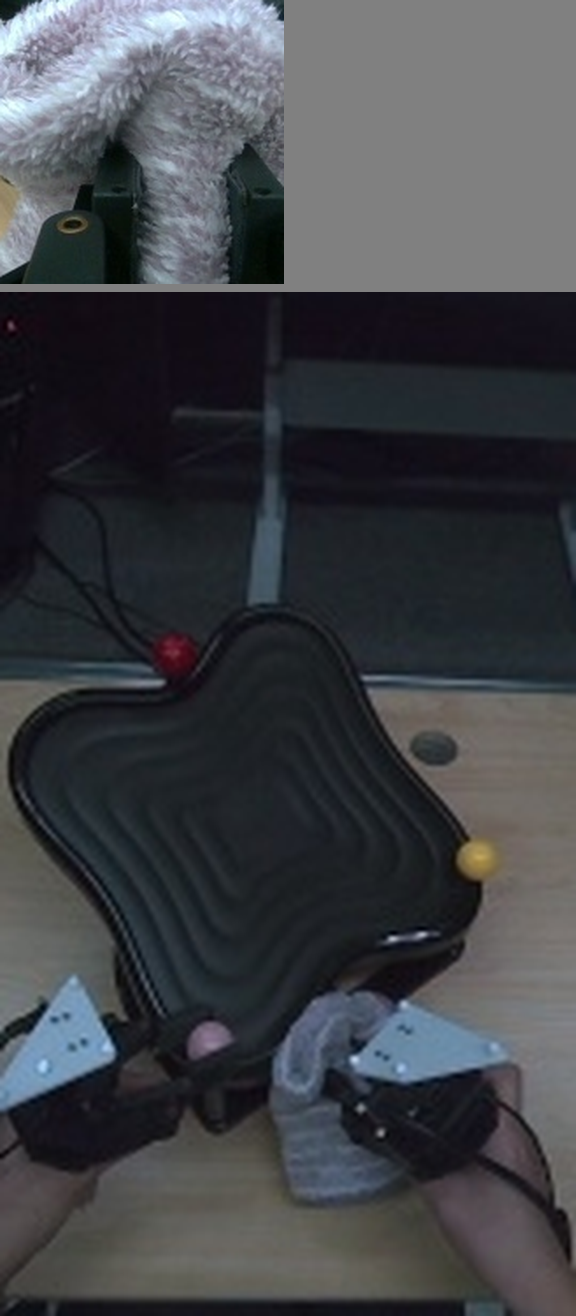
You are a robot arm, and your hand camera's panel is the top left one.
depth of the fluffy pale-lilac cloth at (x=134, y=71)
0.085 m
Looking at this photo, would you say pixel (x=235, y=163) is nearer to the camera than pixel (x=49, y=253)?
No
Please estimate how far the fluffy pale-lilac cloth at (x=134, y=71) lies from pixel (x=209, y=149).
0.025 m
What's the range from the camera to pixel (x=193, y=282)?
0.081 m
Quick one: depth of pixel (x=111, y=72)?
0.084 m
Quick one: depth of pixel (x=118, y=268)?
0.077 m
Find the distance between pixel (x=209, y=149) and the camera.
0.090 m
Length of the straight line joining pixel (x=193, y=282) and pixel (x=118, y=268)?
0.017 m
